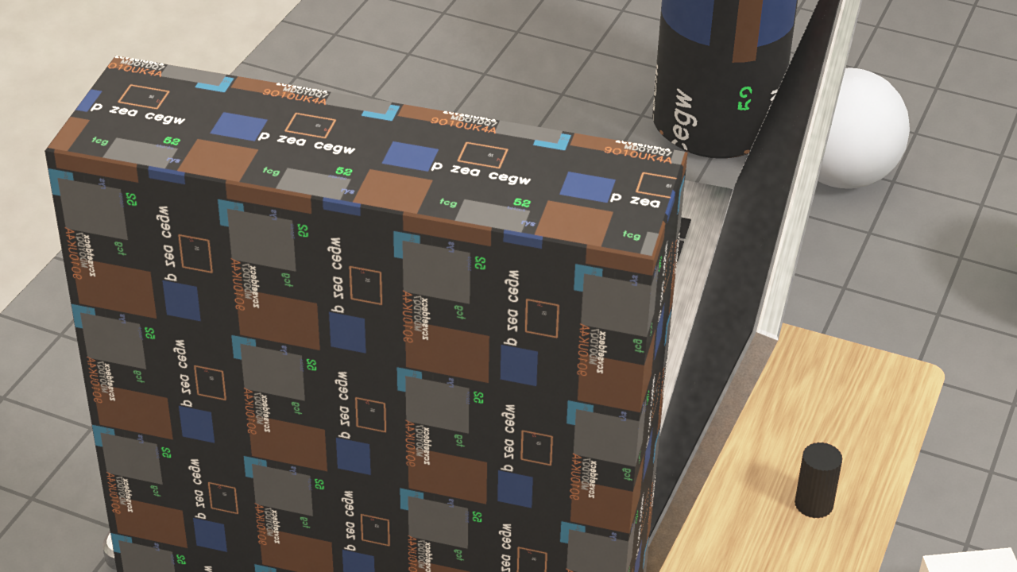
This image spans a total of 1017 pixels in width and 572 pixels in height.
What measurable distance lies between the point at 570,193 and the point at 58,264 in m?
0.488

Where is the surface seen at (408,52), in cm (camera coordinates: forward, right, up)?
(115.2, -5.9, 14.0)

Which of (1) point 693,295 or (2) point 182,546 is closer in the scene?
(2) point 182,546

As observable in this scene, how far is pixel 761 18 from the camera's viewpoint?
39.89 inches

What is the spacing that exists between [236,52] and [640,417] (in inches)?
82.47

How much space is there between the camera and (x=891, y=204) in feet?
3.442

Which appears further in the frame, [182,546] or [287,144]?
[182,546]

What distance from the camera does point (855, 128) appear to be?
1.014 metres

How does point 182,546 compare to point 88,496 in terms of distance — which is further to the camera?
point 88,496

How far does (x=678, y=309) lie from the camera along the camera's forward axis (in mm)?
962

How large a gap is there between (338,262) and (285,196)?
2.7 centimetres

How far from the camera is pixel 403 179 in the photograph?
0.585 m

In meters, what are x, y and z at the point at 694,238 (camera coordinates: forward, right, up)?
(1.004, 0.097, 0.025)

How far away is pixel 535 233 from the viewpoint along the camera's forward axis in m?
0.566

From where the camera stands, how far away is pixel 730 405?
0.681 metres

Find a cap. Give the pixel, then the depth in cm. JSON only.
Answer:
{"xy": [818, 480], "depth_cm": 85.8}

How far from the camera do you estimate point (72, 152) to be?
1.941 ft

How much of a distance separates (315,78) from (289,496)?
1.647 ft
